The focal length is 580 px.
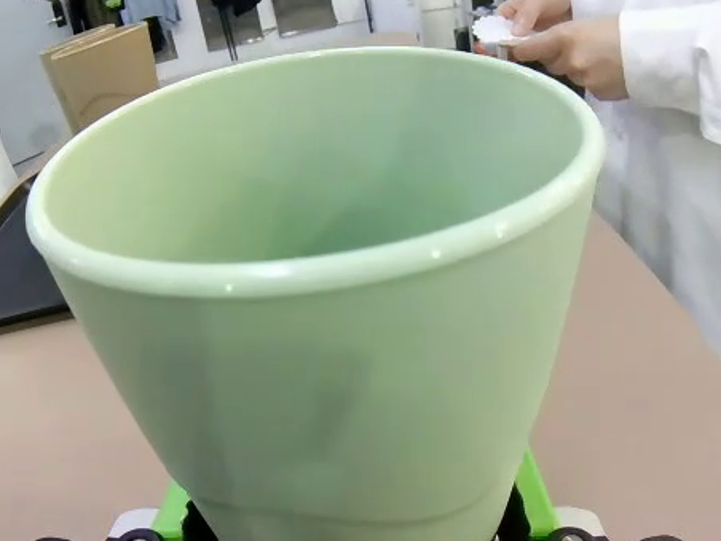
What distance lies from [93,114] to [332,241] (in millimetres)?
385

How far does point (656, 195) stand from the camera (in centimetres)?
49.3

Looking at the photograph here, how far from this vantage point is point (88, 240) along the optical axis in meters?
0.085

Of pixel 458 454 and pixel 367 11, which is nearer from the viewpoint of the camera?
pixel 458 454

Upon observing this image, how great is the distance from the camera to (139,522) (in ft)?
0.346

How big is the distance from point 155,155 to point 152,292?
0.180 feet

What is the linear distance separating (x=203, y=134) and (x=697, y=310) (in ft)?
1.712

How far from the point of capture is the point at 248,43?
12.748 feet

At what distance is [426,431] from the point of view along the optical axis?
6.9 cm

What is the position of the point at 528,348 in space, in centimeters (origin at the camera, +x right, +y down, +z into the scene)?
(2.1, 1.0, 7.0)

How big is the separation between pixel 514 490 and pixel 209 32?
4.212 metres

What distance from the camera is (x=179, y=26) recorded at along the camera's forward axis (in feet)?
12.196

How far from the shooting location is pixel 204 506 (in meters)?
0.088

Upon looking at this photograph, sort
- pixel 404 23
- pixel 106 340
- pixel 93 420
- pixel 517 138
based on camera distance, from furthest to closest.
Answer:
pixel 404 23 → pixel 93 420 → pixel 517 138 → pixel 106 340

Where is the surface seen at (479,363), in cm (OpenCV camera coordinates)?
(1.4, 1.1, 6.6)

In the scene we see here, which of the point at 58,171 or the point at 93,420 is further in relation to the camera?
the point at 93,420

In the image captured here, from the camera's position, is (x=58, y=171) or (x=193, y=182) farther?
(x=193, y=182)

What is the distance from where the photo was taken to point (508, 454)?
8.4cm

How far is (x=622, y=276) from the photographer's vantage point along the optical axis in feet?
1.036

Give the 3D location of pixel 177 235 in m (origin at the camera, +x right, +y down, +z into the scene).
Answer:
(-0.036, -0.007, 0.110)

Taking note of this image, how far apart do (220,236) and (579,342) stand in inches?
8.46

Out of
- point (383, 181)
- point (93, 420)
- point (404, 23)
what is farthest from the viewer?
point (404, 23)

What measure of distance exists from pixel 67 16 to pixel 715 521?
4366mm
